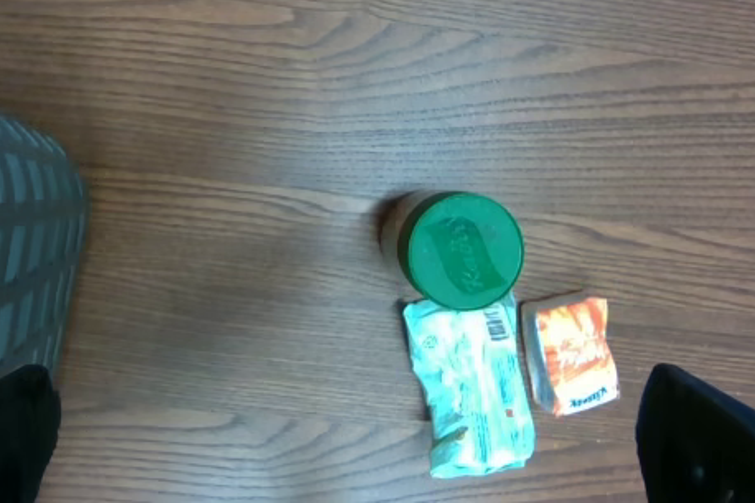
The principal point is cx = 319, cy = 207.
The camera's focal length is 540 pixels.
Input: pos of the green-lidded jar relative to cam, x right, y up, z backward, in cm
Output: [7.4, -2.1, -29.4]
